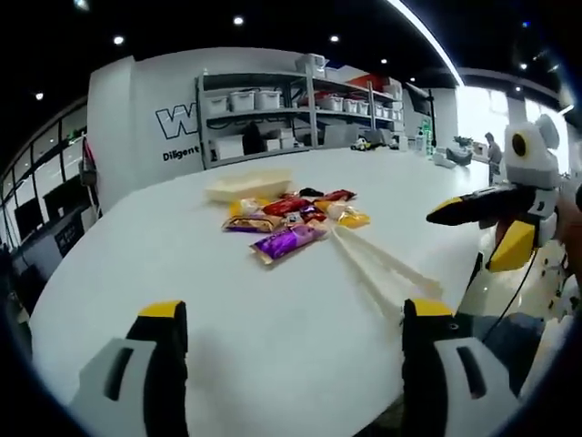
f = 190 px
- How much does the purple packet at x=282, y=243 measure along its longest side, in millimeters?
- ~70mm.
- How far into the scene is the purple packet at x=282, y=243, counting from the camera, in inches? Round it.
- ~8in.
